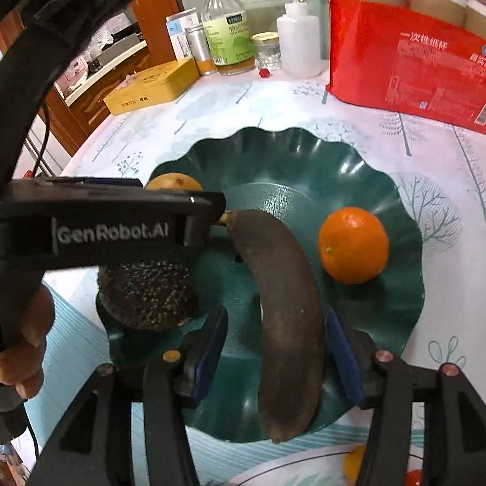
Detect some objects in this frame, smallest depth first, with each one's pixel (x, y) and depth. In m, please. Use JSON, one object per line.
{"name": "dark brown banana", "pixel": [293, 337], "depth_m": 0.107}
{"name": "dark avocado", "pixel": [158, 295], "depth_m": 0.117}
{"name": "orange fruit", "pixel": [353, 243], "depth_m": 0.124}
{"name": "green scalloped plate", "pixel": [299, 178], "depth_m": 0.189}
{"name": "small glass jar", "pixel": [267, 45], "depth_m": 0.274}
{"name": "yellow box", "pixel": [165, 82], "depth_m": 0.280}

